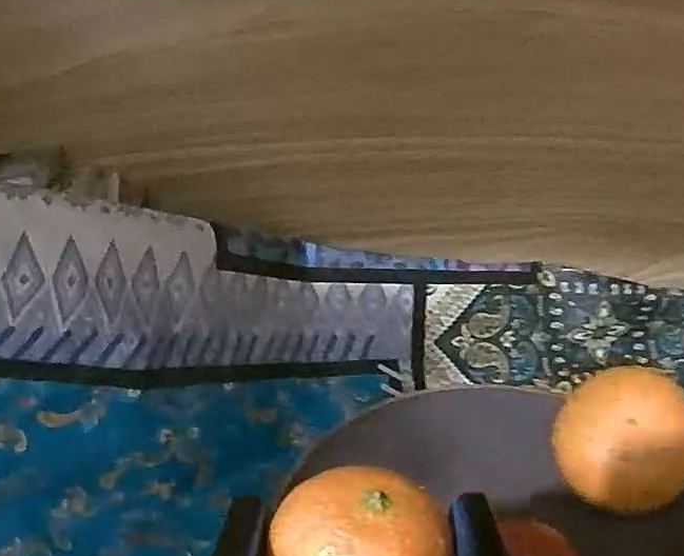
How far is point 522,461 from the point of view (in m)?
0.270

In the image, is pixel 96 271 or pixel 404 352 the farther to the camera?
pixel 404 352

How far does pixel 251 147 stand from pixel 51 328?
5.74 inches

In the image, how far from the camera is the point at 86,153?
0.960 ft

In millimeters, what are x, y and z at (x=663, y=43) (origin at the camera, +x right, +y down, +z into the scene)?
(172, -132, 306)

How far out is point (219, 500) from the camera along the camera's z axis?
259 mm

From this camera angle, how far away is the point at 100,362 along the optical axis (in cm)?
21.0

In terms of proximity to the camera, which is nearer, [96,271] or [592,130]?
[96,271]

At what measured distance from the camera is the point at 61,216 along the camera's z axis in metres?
0.192

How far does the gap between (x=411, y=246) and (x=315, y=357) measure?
0.081m

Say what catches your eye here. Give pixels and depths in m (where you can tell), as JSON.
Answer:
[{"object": "plate", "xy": [426, 429], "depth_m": 0.279}, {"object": "tomato", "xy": [536, 555]}]

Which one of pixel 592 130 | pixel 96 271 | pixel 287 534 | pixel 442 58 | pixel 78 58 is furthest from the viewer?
pixel 592 130

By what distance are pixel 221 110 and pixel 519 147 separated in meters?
0.152

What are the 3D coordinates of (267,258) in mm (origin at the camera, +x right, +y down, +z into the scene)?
(-33, -9, 287)

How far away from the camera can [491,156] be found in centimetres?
32.7

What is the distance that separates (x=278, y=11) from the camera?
276 millimetres

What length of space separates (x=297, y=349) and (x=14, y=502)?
0.480ft

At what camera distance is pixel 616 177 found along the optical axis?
34.3cm
